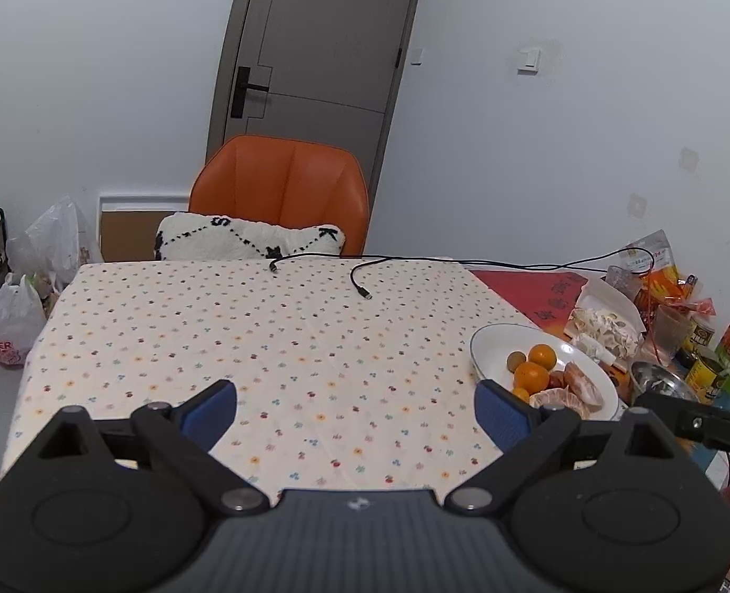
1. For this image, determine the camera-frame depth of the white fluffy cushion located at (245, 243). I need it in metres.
0.913
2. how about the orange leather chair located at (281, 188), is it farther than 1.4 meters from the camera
No
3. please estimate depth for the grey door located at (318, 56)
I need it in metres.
1.548
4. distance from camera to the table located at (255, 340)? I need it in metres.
0.433
